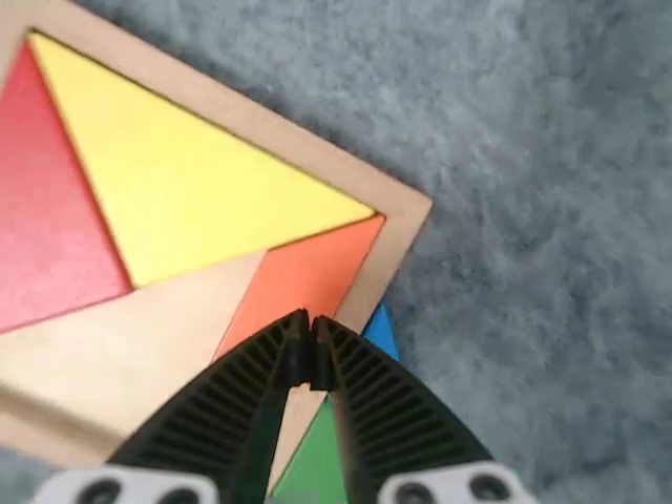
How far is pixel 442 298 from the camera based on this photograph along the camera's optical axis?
149mm

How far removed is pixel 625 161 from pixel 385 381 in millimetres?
103

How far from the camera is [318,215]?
0.427ft

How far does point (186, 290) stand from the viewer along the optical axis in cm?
14.0

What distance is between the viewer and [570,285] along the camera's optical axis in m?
0.15

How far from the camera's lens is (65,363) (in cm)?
14.3

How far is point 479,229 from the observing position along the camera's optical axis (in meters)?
0.14

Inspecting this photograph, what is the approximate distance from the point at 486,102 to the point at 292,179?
2.38 inches

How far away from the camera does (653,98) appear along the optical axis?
140mm

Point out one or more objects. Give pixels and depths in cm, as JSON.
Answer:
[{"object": "small orange triangle", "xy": [316, 273], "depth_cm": 13.3}]

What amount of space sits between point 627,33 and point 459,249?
0.08m

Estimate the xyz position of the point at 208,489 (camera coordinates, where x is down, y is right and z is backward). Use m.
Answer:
(0.035, -0.020, -0.070)

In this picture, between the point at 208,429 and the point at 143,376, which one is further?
the point at 143,376

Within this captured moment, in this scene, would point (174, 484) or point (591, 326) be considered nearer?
point (174, 484)

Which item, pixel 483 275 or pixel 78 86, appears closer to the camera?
pixel 78 86

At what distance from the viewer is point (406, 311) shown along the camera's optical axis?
0.489 ft

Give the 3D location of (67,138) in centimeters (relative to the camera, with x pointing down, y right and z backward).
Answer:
(-3.0, -7.2, -12.3)

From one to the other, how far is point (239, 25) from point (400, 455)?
11.4 centimetres
